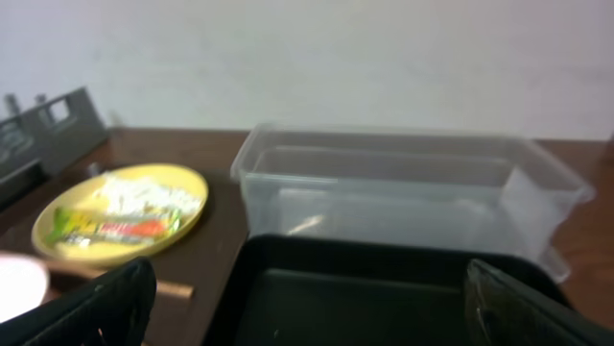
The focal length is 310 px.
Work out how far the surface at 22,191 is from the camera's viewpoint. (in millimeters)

423 millimeters

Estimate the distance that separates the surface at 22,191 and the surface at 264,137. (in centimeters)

34.9 centimeters

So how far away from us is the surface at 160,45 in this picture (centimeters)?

55.3 centimeters

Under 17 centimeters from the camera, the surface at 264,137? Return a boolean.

false

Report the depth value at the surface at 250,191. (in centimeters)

28.7 centimeters

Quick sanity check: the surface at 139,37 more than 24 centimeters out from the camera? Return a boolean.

true

